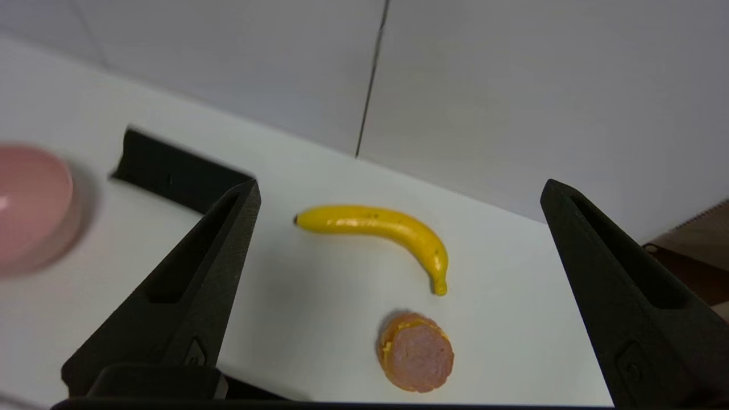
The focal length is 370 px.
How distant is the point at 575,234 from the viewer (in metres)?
0.097

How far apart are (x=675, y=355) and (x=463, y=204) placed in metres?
0.485

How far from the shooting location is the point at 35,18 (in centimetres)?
51.9

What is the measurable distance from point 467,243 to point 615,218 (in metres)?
0.201

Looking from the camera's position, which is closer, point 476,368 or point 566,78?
point 566,78

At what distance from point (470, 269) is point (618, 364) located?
0.415 metres

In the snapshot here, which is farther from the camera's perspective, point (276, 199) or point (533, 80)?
point (276, 199)

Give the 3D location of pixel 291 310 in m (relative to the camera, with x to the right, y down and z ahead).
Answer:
(-0.085, 0.116, 0.417)

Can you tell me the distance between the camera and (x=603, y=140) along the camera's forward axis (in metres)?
0.392

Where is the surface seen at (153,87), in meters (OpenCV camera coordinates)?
(-0.329, -0.184, 0.564)

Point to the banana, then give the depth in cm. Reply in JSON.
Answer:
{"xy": [376, 226], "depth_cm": 45.5}

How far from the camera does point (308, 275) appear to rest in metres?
0.442

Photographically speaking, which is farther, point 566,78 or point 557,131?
point 557,131

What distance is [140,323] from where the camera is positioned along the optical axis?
6.7 centimetres

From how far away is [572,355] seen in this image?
43.9cm

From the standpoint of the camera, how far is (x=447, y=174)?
0.521m

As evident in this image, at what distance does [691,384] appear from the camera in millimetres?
61

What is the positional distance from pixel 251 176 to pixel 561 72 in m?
0.356
